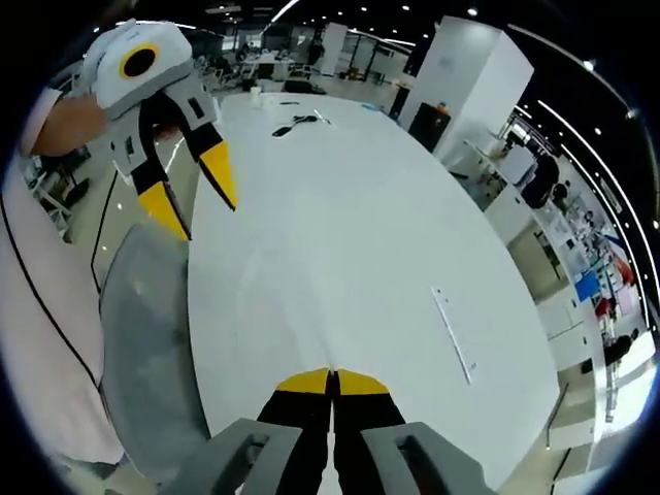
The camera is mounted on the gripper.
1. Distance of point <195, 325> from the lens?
Approximately 349 mm.
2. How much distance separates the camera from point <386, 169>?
Approximately 807 mm.
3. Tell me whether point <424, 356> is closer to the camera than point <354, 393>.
Nope.
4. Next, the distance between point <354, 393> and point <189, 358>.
Approximately 399 mm.
